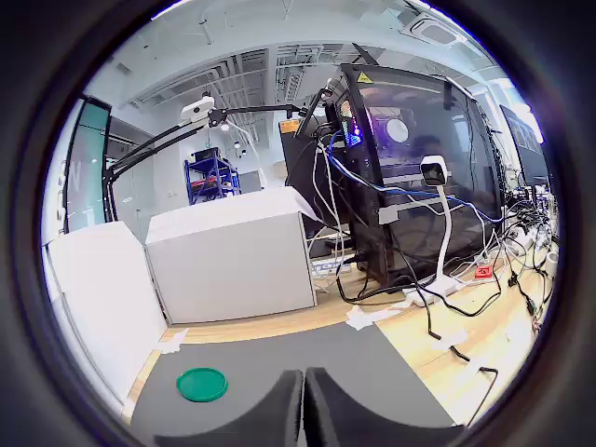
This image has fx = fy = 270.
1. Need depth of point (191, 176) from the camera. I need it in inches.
161
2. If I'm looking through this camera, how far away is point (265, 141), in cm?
453
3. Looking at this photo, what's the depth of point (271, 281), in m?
0.50
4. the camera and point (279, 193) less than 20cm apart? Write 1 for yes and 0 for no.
0
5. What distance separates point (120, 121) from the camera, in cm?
217
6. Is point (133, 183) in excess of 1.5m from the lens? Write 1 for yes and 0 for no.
1
